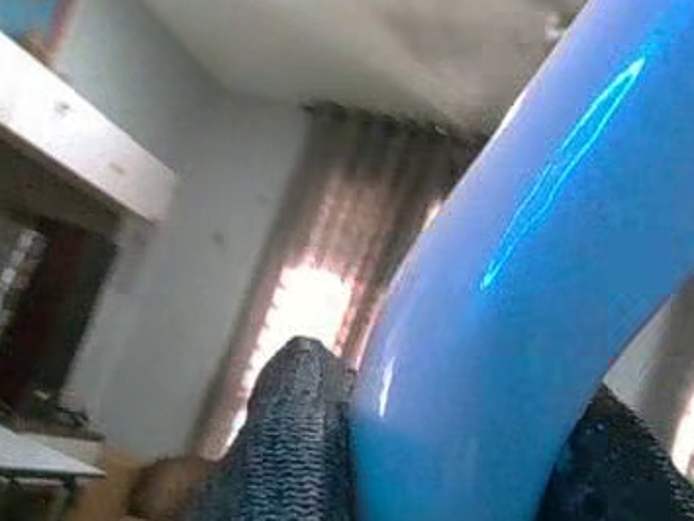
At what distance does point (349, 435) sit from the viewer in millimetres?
80

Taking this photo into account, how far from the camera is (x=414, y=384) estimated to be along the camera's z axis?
0.074 m

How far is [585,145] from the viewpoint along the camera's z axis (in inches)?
2.85

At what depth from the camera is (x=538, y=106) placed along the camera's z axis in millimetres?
80

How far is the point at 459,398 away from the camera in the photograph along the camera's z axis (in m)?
0.071

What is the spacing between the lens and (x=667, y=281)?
0.250ft

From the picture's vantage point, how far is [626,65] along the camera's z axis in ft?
0.240

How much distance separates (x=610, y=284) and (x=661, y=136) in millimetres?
14

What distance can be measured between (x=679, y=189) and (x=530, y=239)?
0.048 ft

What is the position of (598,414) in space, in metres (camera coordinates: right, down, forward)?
(0.026, 0.016, 0.079)

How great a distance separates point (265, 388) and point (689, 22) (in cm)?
6.1

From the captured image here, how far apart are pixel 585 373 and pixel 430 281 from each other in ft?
0.056

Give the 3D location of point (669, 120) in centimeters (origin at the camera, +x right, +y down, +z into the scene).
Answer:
(2.9, -1.2, 7.2)

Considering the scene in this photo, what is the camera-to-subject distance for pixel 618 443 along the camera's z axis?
0.247ft

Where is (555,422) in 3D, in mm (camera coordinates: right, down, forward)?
(19, 15, 72)

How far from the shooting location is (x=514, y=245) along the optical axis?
73 millimetres
